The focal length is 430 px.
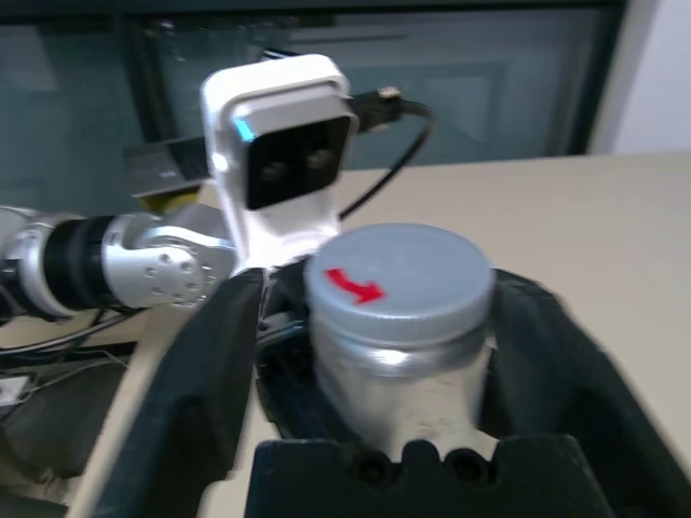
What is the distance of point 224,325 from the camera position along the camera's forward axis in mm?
96

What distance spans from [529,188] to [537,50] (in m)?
0.477

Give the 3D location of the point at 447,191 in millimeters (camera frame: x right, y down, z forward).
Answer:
(156, -97, 618)

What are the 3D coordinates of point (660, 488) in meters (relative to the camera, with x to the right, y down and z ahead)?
(0.048, 0.034, 0.064)

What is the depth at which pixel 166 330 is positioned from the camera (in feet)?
1.251

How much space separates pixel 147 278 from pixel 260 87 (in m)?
0.121

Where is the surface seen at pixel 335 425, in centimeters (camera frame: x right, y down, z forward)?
(-0.1, 5.1, 13.1)

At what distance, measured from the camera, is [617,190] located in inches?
23.12

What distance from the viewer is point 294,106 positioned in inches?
5.67

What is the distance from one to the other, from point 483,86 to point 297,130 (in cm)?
93.1

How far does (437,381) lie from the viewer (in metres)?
0.113

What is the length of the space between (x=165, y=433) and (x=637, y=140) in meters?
1.028

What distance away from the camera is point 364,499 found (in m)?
0.058

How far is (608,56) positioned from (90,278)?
3.284 ft

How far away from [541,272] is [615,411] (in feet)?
1.241

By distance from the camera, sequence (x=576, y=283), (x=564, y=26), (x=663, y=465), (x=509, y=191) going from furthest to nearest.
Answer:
1. (x=564, y=26)
2. (x=509, y=191)
3. (x=576, y=283)
4. (x=663, y=465)

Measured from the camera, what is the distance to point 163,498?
68 millimetres

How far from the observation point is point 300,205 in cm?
17.0

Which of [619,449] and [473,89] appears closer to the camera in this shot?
[619,449]

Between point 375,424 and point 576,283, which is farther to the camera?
point 576,283

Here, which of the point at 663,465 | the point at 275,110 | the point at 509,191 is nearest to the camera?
the point at 663,465

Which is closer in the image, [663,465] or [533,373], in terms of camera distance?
[663,465]

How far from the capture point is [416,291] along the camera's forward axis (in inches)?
4.44
